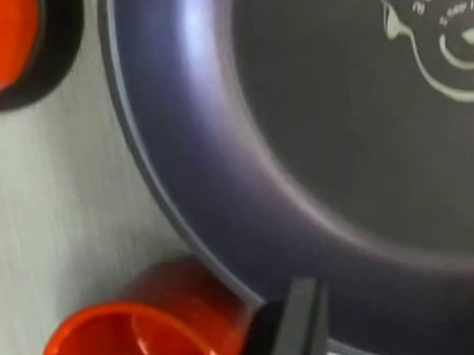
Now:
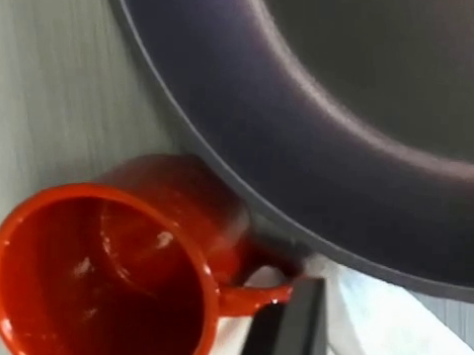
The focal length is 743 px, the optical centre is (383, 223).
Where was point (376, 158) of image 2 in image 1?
[362, 257]
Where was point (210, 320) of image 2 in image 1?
out of view
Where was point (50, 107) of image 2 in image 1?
[85, 224]
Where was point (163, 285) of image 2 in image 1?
out of view
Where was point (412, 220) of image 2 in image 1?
[395, 312]
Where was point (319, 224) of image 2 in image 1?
hidden
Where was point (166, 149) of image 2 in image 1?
[185, 255]
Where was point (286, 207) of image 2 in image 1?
hidden
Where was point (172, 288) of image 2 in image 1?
out of view
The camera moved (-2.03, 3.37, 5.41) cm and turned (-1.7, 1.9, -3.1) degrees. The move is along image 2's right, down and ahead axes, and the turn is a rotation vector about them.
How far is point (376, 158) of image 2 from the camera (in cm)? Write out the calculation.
Match in image 1: (362, 257)
Lens distortion: small
Without the rotation = (362, 257) rotated by (1.7, -1.9, 3.1) degrees = (336, 233)
Shift in y = 233 - 158 = 75 px
Pixels from centre = 233 - 223 = 10 px
Depth = (focal length * move down - pixels from centre * move ahead) / shift = (743 * 3.37 - 10 * 5.41) / 75 = (2503.91 - 54.1) / 75 = 2449.81 / 75 = 32.7 cm
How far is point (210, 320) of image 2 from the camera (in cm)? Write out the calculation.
Match in image 1: out of view, so can't triangulate
Depth ~ 27.4 cm
